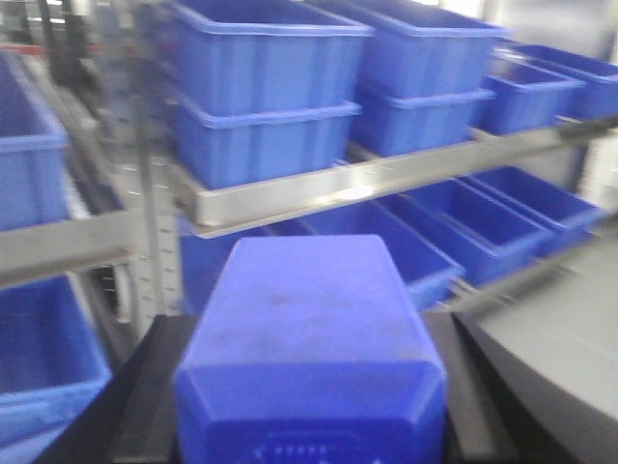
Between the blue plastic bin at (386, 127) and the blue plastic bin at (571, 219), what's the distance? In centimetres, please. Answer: 226.6 centimeters
